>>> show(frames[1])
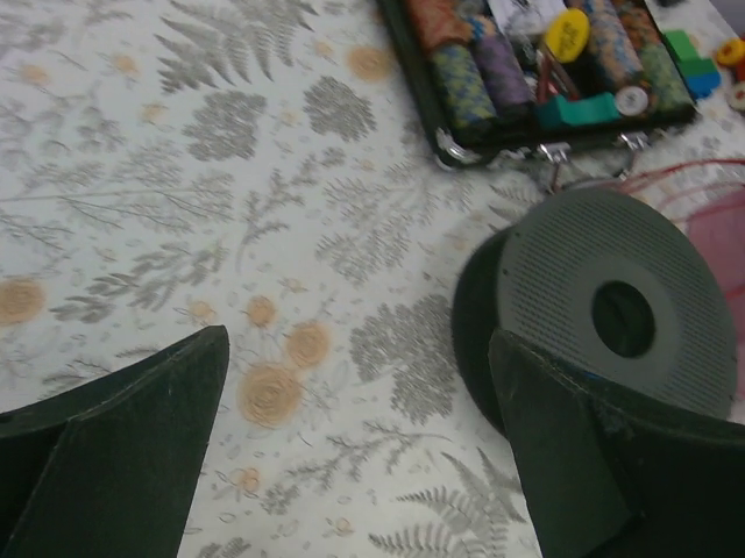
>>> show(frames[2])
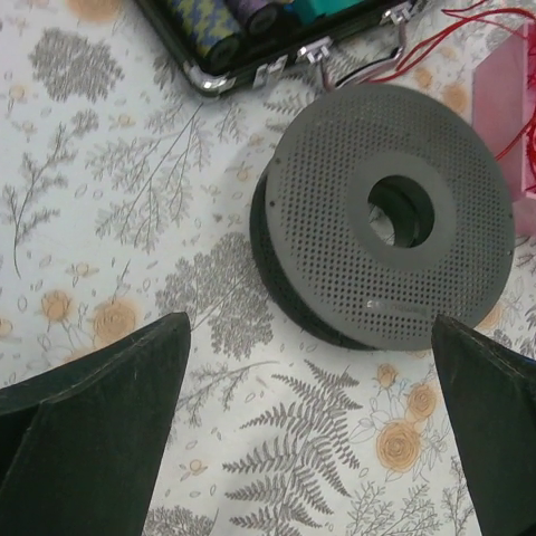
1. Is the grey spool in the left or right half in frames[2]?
Right
